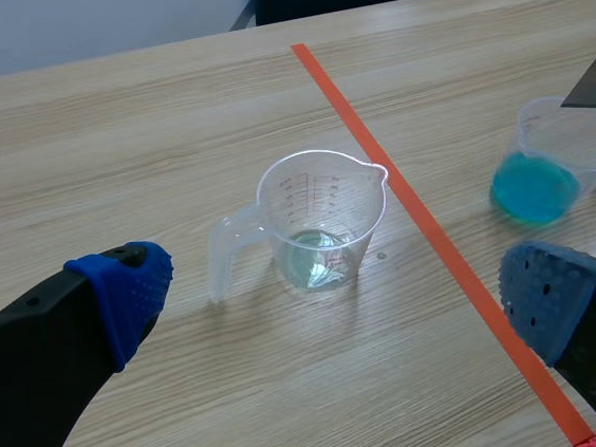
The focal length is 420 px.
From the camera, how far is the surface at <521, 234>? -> 38.8 cm
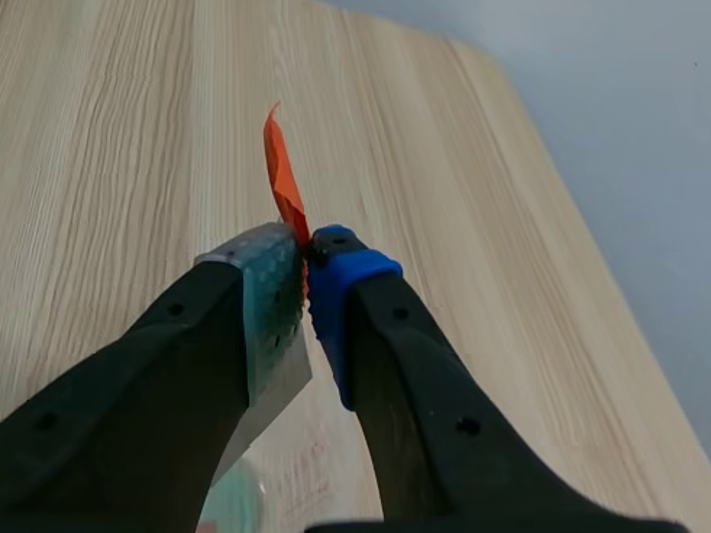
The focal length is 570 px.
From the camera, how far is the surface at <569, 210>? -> 57.2 cm
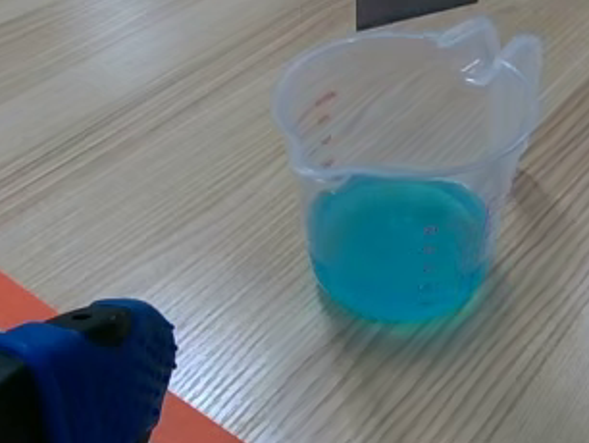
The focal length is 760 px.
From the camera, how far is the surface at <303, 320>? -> 30.8 cm
